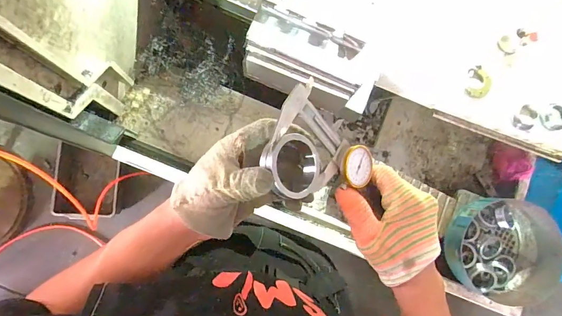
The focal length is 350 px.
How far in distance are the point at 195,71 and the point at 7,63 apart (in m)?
0.333

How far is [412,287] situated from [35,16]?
1.886 ft

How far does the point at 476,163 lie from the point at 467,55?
0.331 m

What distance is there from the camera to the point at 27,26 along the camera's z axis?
47.4cm

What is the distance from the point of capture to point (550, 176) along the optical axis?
1.538 meters

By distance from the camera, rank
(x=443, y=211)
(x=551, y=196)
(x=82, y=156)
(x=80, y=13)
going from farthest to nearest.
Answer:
(x=551, y=196)
(x=82, y=156)
(x=443, y=211)
(x=80, y=13)

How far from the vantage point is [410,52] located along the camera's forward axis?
0.618 metres

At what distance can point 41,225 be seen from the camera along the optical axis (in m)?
1.311

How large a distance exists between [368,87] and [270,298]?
0.420 metres

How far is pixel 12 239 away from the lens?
133.1 cm

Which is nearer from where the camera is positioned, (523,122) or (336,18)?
(336,18)

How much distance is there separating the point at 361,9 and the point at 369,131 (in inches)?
14.14

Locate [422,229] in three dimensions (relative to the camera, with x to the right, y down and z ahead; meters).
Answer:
(0.130, 0.066, 0.312)

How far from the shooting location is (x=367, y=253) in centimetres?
31.1

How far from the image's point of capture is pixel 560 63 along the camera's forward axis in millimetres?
637

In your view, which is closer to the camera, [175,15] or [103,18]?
[103,18]

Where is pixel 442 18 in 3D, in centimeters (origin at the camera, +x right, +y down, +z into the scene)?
(29.5, -25.4, 62.5)

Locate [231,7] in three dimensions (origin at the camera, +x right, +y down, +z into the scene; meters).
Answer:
(-0.092, -0.285, 0.664)

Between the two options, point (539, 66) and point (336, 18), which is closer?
point (336, 18)

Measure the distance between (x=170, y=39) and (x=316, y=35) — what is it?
34.9cm

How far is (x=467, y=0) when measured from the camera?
0.632 m

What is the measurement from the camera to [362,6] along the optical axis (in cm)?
57.4

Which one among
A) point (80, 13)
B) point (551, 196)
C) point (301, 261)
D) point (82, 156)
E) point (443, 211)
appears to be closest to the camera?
point (301, 261)
